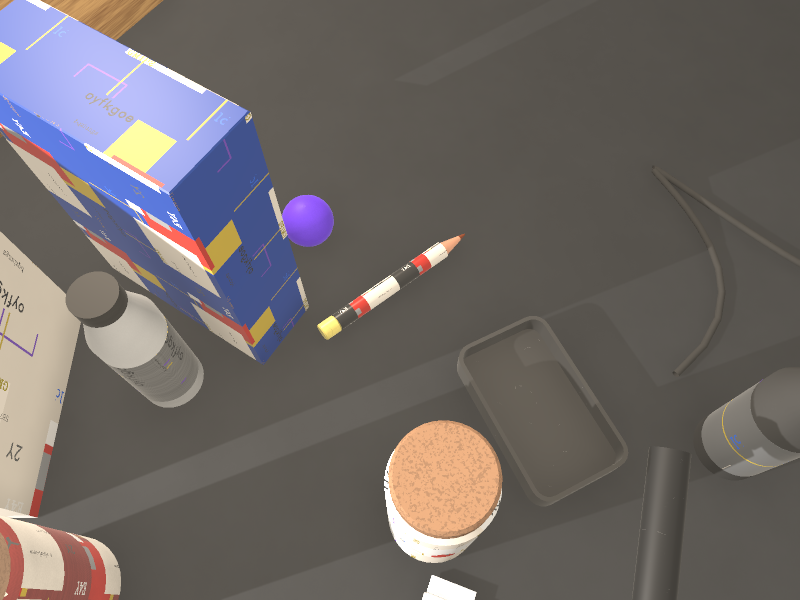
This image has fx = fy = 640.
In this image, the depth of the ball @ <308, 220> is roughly 51.2 centimeters.
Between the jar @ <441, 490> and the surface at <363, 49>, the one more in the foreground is the jar @ <441, 490>.
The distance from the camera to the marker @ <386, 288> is 51.4 centimeters.
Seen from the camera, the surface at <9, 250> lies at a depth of 42.2 centimeters.
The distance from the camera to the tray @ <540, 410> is 48.1 centimeters.
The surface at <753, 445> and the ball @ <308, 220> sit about 35.0 centimeters from each other.
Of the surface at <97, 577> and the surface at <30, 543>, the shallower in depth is the surface at <30, 543>.
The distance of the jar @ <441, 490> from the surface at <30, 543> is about 21.5 centimeters.
